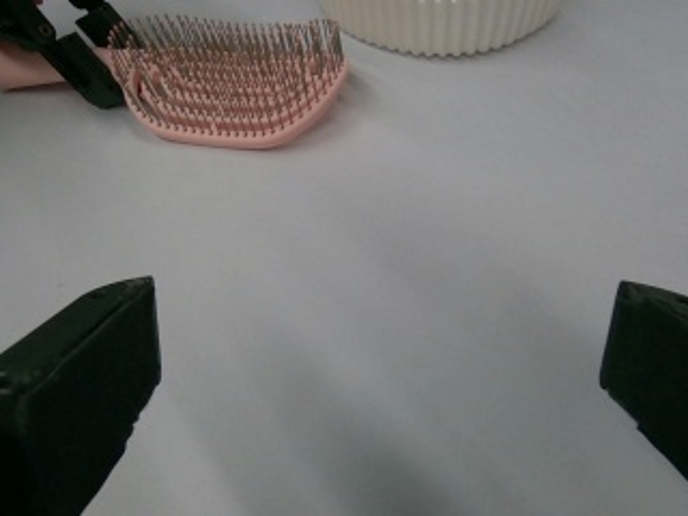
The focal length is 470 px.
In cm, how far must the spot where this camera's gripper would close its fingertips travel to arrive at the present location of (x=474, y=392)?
5.9

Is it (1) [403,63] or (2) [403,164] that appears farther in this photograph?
(1) [403,63]

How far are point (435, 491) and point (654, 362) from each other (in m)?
0.075

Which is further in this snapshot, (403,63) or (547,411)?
(403,63)

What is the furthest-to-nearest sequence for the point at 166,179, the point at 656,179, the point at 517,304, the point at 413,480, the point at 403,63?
the point at 403,63 > the point at 166,179 > the point at 656,179 > the point at 517,304 > the point at 413,480

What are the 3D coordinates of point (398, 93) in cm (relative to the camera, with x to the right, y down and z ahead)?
(2.7, -8.3, 23.5)

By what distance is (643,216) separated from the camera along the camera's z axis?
6.93 inches

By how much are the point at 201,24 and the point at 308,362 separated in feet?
0.685

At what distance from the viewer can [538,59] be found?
23.8 centimetres

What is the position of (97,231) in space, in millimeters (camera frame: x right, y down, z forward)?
(-110, -12, 205)

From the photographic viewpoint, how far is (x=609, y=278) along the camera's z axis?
16.3cm

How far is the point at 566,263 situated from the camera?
168 mm

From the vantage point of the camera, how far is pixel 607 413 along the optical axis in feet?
0.451

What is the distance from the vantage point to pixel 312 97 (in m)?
0.215

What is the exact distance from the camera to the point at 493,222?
18.2 centimetres

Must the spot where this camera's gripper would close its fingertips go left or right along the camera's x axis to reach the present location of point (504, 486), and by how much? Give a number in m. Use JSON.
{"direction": "right", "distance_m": 0.038}

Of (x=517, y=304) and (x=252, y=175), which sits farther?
(x=252, y=175)

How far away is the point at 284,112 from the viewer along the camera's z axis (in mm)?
215

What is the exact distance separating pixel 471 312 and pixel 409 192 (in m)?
0.060

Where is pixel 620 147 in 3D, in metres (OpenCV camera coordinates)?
(0.115, -0.046, 0.197)

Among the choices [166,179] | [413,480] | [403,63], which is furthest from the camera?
[403,63]

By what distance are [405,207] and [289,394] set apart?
8.8cm

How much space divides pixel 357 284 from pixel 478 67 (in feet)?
0.461

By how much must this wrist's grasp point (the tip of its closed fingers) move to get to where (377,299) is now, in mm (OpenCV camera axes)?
(6, 9, 56)

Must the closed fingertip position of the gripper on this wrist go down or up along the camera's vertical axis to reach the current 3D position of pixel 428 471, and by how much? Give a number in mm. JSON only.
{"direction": "down", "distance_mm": 55}

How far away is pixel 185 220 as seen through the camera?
202 mm

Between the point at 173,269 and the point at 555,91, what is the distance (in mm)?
192
